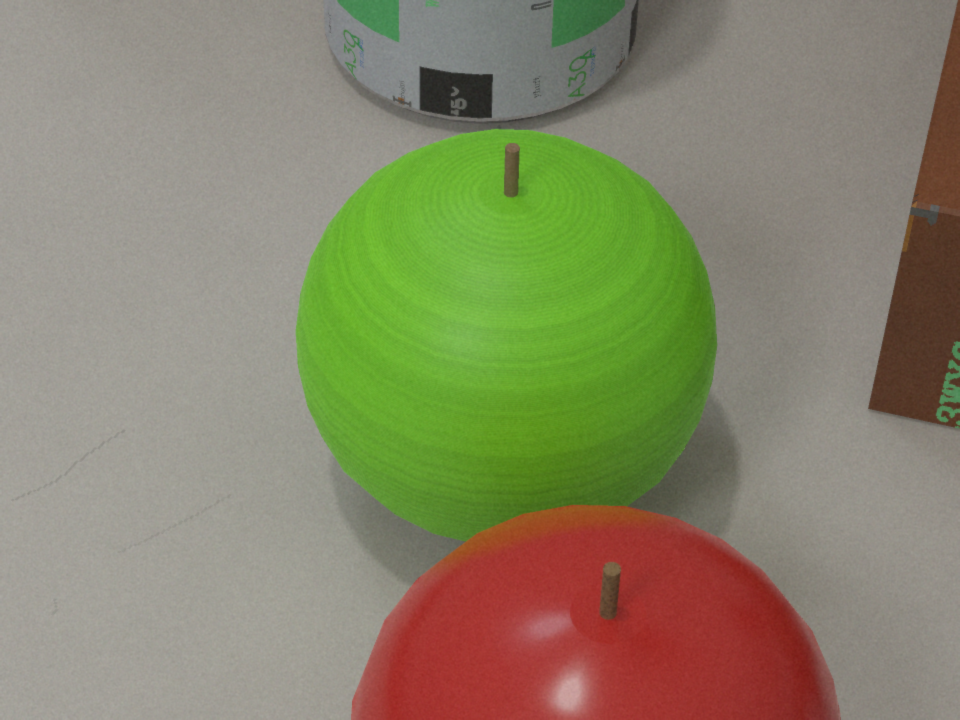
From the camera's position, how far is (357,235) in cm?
37.8

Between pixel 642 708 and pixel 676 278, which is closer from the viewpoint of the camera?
pixel 642 708

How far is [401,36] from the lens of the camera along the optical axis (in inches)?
18.80

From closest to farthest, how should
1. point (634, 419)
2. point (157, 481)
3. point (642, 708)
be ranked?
point (642, 708) < point (634, 419) < point (157, 481)

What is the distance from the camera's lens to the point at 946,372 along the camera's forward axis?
1.383ft

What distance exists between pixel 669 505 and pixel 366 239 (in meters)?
0.086

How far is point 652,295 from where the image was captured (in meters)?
0.371

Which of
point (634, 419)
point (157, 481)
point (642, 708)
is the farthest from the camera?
point (157, 481)

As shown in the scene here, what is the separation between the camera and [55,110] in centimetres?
49.6

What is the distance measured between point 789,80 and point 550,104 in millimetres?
59

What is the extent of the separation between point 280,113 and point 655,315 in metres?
0.155

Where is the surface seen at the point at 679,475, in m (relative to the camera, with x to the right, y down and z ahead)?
(0.039, 0.023, 0.423)

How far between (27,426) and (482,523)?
10.4 centimetres

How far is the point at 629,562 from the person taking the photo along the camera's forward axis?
319 millimetres

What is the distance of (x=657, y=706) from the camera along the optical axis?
303 millimetres

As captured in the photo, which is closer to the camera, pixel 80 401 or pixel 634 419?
pixel 634 419

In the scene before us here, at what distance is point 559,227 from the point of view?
369 mm

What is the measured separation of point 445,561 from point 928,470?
0.131 m

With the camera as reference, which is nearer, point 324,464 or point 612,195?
point 612,195

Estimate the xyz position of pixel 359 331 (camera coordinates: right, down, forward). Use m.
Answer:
(-0.021, -0.005, 0.370)

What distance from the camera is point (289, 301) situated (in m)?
0.455

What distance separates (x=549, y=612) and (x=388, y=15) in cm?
20.0

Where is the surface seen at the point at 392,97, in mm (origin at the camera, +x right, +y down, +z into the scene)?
(-20, -60, 492)
